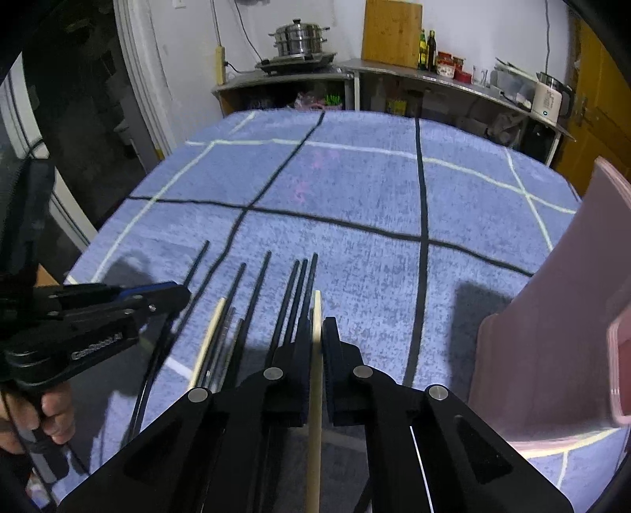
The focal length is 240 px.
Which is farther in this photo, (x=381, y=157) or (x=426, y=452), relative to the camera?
(x=381, y=157)

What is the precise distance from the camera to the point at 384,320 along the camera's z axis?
0.15m

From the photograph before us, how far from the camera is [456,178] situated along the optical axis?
241 mm

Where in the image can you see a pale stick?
[316, 311]

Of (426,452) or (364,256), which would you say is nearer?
(426,452)

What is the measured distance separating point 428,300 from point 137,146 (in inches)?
85.88

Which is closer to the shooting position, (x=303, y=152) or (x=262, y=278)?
(x=262, y=278)

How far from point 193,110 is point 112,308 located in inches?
49.02

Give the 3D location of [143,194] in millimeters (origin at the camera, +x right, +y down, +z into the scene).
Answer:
(-250, -104, 283)

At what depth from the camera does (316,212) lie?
218mm

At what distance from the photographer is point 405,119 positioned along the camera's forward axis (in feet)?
1.12

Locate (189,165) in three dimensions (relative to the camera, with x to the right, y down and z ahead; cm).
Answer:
(-18.7, -15.2, 31.2)

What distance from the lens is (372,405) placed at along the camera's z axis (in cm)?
6.4

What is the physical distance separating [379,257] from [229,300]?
0.389 ft

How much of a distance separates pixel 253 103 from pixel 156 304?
4.472ft

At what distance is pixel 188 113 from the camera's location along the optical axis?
0.90 metres

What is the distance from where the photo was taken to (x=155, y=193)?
27.9 cm

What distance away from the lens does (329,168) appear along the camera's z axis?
265 mm
